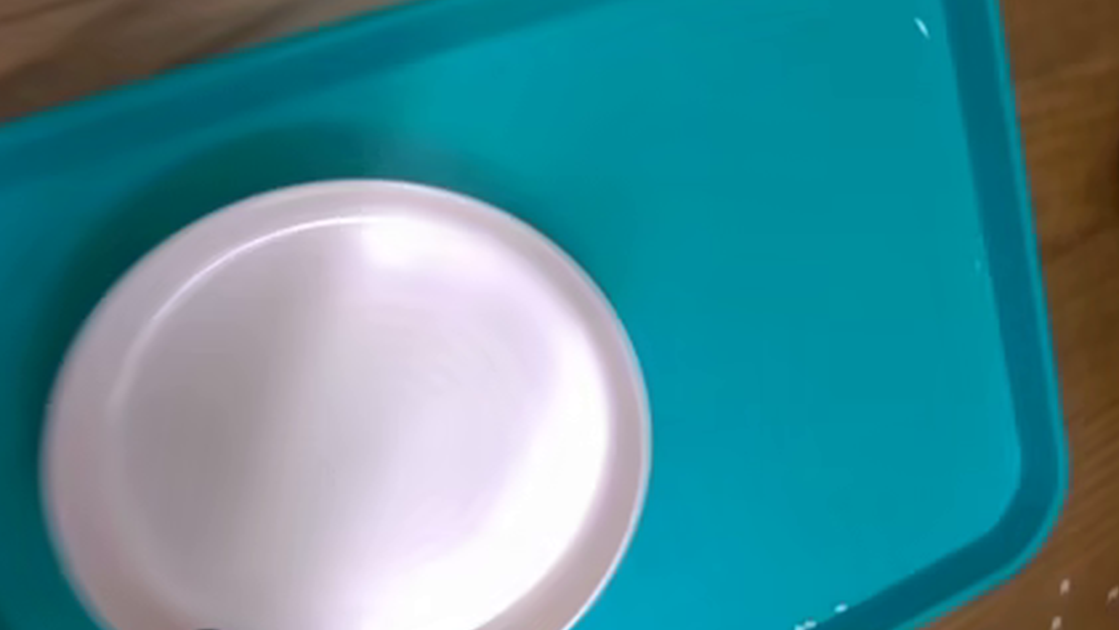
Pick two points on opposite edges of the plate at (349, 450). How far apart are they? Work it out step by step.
True size ≈ 18.8 cm
Edges: (85, 323), (612, 570)
Size in pixels = √((612 − 85)² + (570 − 323)²) = 582 px
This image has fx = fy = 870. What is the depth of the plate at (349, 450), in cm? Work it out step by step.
Distance = focal length × true size ÷ size in pixels = 870 × 18.8 ÷ 582 = 28.1 cm
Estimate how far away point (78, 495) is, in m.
0.253
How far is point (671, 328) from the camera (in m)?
0.327
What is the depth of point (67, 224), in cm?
25.3
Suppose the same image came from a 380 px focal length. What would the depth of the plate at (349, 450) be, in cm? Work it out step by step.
Distance = focal length × true size ÷ size in pixels = 380 × 18.8 ÷ 582 = 12.3 cm
